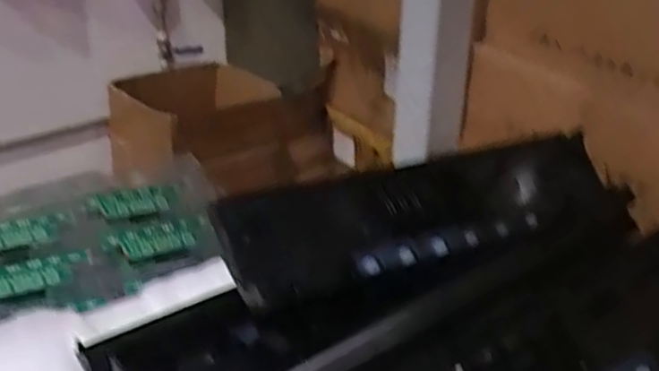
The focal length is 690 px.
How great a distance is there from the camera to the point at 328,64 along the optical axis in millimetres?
1785

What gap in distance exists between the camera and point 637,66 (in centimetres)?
121.3

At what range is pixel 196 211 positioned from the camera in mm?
910

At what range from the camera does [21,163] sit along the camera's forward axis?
1628 millimetres

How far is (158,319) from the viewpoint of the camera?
45.2cm

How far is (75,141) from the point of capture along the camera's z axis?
1.641 metres

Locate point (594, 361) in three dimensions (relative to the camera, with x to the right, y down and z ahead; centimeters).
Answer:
(12.3, 8.1, 32.0)

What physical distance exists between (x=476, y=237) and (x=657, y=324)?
9.7 centimetres

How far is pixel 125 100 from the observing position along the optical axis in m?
1.534

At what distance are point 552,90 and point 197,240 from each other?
758 mm

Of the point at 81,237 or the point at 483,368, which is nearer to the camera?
the point at 483,368

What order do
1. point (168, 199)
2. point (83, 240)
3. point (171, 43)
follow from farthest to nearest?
point (171, 43)
point (168, 199)
point (83, 240)

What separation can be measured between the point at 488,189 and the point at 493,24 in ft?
3.097

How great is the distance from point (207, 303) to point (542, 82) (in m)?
0.991

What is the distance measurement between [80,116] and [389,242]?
155.9 cm

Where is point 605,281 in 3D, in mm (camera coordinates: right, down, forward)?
(137, 48, 345)

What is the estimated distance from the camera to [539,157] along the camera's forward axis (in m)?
0.426

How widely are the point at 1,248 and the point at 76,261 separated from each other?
0.114 meters

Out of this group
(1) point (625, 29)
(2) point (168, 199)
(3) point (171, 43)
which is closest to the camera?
(2) point (168, 199)

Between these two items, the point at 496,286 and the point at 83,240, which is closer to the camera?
the point at 496,286

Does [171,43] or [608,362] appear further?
[171,43]

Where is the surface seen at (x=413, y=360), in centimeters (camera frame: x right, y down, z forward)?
(3.5, 7.4, 29.2)

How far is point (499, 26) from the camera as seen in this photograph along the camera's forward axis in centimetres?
126.6
